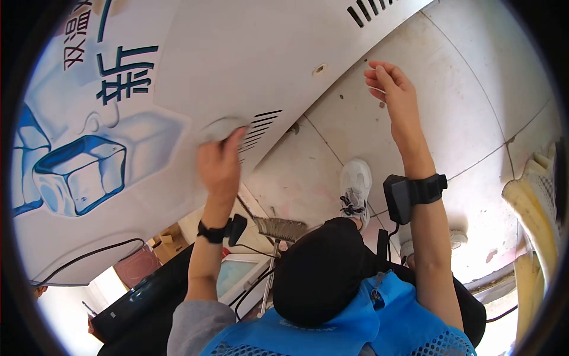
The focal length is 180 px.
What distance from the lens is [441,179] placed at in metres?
0.188

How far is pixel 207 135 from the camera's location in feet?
0.768

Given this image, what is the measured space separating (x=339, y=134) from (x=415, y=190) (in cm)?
33.4

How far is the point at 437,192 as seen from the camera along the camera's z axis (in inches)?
7.43

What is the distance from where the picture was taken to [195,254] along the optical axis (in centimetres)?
31.2

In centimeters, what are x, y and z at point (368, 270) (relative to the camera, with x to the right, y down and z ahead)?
(19.2, 20.9, 37.3)

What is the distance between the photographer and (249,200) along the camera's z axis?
925mm

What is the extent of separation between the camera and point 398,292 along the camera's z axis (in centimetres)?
17.5

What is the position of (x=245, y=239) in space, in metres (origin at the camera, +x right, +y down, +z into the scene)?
(-0.279, 0.361, 1.115)

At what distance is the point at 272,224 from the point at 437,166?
72.6 centimetres

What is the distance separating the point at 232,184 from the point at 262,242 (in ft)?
2.698

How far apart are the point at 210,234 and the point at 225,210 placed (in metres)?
0.062

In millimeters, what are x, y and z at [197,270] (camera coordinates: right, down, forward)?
(-184, 176, 304)

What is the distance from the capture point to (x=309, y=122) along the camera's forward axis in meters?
0.554

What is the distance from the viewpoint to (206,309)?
0.625 ft

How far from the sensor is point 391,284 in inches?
7.20

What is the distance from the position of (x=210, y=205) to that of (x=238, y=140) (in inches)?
5.08
